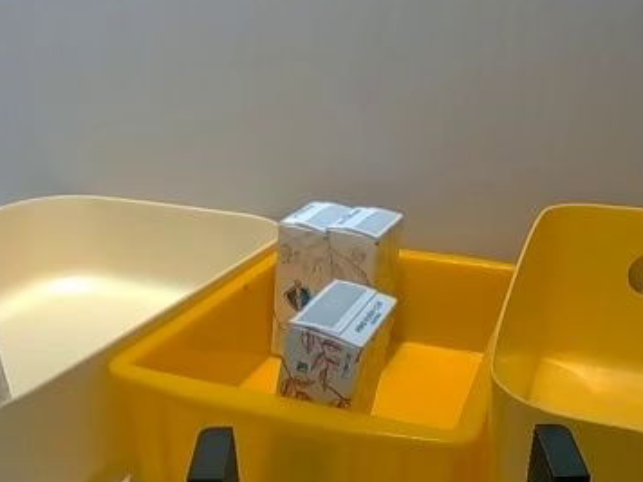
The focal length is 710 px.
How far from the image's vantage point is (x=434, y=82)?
49.4cm

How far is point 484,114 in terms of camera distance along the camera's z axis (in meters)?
0.49

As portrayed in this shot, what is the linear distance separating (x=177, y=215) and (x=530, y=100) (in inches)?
11.64

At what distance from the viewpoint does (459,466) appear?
28.3 centimetres

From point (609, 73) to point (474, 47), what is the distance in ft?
0.29

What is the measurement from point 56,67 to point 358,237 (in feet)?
1.08

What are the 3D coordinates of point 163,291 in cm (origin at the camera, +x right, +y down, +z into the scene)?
(-13.6, 4.4, 61.5)

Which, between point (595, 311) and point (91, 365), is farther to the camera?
point (595, 311)

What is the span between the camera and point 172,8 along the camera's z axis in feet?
1.82

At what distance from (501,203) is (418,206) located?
0.198 feet

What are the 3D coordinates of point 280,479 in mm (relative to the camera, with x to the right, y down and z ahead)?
(-19, 110, 318)

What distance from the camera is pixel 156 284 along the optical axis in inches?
24.37

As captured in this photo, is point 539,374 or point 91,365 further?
point 539,374

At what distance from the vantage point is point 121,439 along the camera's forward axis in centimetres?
35.8

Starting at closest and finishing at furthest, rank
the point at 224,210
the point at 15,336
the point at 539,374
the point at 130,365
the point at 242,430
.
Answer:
the point at 242,430 → the point at 130,365 → the point at 539,374 → the point at 15,336 → the point at 224,210

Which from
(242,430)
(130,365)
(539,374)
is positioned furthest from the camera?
(539,374)

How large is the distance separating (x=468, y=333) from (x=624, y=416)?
0.12 m

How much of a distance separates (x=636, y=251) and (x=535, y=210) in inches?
2.82

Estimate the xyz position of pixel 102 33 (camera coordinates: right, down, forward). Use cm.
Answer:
(-17.4, -16.4, 58.5)

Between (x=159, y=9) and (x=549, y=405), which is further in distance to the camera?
(x=159, y=9)

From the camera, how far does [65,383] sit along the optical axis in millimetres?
318

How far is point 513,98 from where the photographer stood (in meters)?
0.48

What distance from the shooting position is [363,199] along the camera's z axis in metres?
0.54
